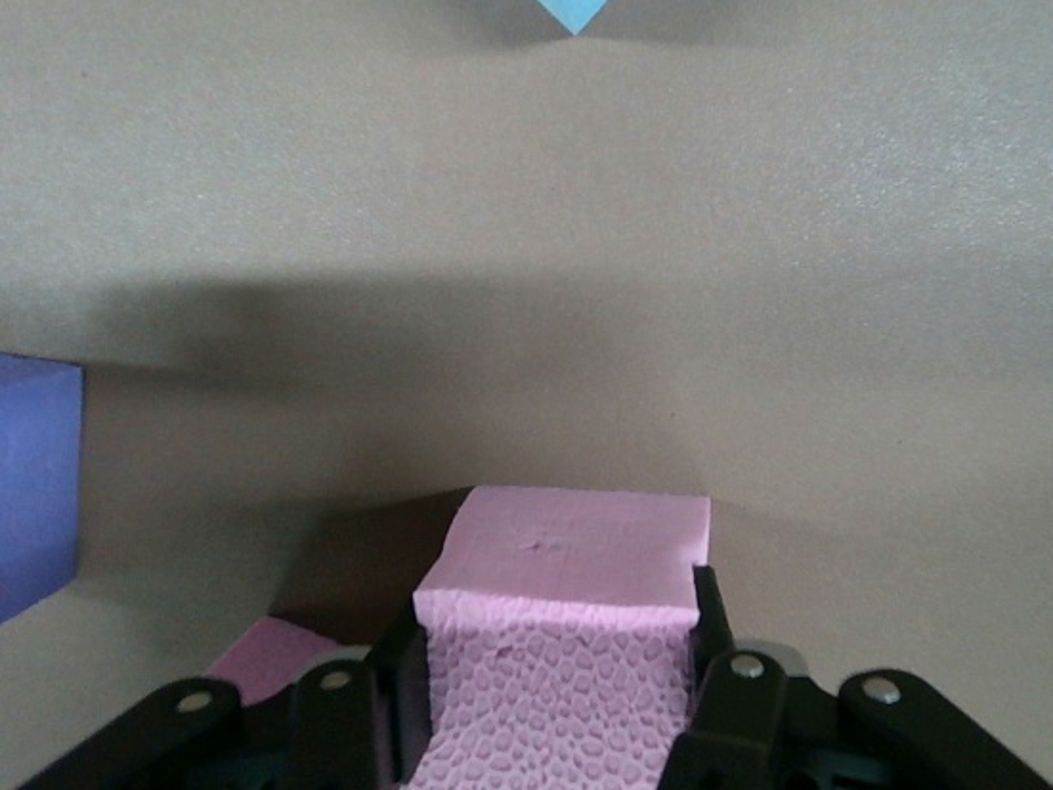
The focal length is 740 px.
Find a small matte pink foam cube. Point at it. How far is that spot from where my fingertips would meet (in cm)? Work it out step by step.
Where the fingertips would meet: at (567, 603), depth ≈ 16.4 cm
Small matte pink foam cube: at (562, 636), depth ≈ 13.1 cm
Forward = object depth − fingertip depth = 13.1 − 16.4 = -3.3 cm
Right of the fingertips ≈ 0.1 cm
Down from the fingertips ≈ -0.6 cm
Straight-line distance = √(forward² + right² + down²) = √((-3.3)² + 0.1² + (-0.6)²) = 3.4 cm
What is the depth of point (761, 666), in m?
0.114
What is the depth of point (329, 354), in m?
0.185
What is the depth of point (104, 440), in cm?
19.2
